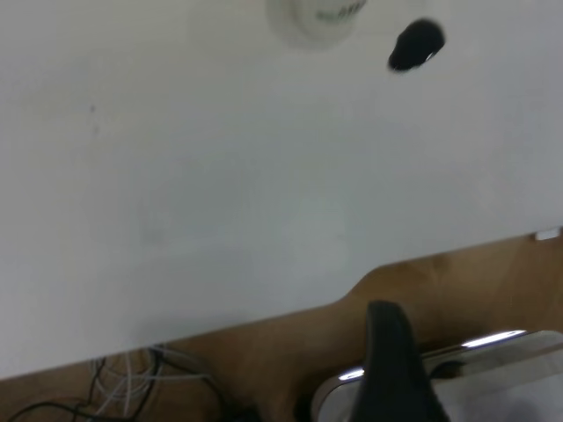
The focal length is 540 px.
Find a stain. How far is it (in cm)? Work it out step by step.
Position in the image: (419, 43)
Endpoints: (392, 70), (437, 24)
Apparent size = √((437 − 392)² + (70 − 24)²) = 64 px
Physical size ≈ 6.8 cm
Distance = focal length × physical size ÷ apparent size = 540 × 6.8 ÷ 64 = 57.4 cm
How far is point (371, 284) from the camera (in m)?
1.368
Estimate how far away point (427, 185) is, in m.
0.524
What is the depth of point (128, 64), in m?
0.517
